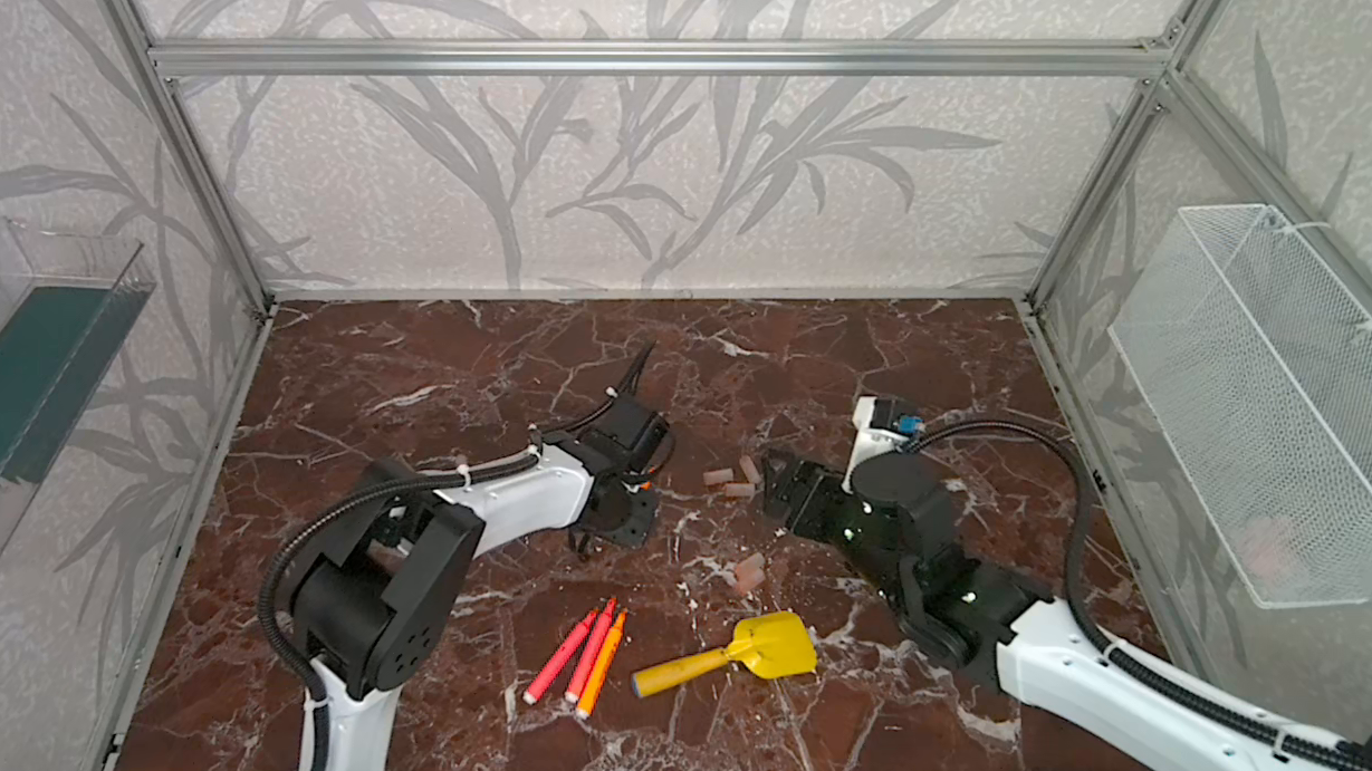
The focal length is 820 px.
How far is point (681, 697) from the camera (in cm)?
86.5
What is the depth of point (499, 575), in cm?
95.2
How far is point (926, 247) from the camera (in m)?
1.226
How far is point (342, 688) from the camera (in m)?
0.546
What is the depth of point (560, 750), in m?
0.829
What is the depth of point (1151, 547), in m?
1.031
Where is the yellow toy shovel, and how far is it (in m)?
(775, 645), 0.898 m
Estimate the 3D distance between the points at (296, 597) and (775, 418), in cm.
70.7
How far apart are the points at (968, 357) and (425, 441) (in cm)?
76.3
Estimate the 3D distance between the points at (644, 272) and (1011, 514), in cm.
60.2
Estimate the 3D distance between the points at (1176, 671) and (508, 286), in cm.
97.1
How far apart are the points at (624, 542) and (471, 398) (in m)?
0.347
